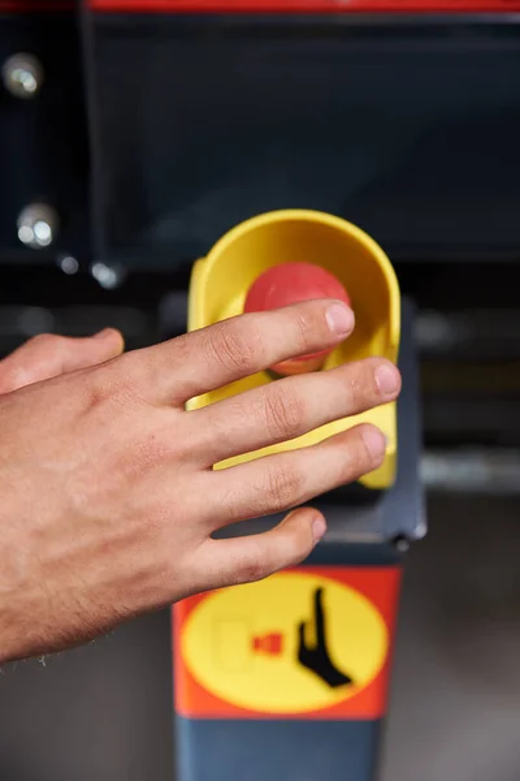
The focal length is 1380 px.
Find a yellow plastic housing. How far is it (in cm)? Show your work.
Pixel: (329, 254)
Edges: (251, 220), (394, 478)
Size in pixels = √((394 − 251)² + (478 − 220)²) = 295 px
Physical size ≈ 12.1 cm
Depth = focal length × physical size ÷ size in pixels = 1380 × 12.1 ÷ 295 = 56.6 cm
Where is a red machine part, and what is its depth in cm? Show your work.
Pixel: (290, 293)
Edges: (291, 263), (299, 372)
Size in pixels = √((299 − 291)² + (372 − 263)²) = 109 px
Physical size ≈ 4.3 cm
Depth = focal length × physical size ÷ size in pixels = 1380 × 4.3 ÷ 109 = 54.4 cm
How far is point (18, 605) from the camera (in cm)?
47.3
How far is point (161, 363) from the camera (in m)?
0.475
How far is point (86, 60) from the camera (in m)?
0.604
